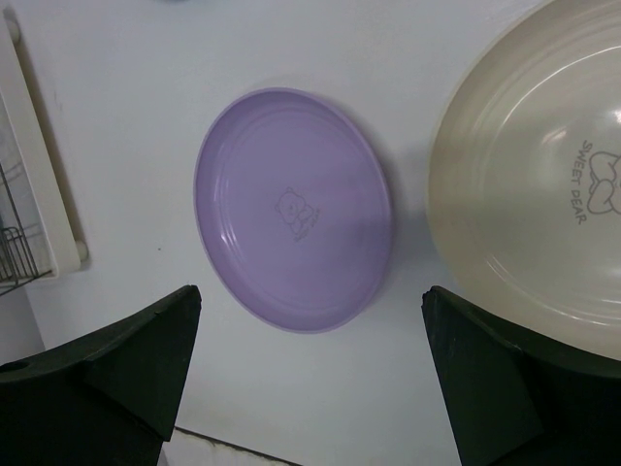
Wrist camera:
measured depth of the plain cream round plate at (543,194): 219 millimeters.
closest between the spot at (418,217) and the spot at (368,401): The spot at (418,217).
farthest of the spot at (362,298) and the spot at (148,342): The spot at (362,298).
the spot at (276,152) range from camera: 318 millimeters.
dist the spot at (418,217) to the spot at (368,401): 171 millimeters.
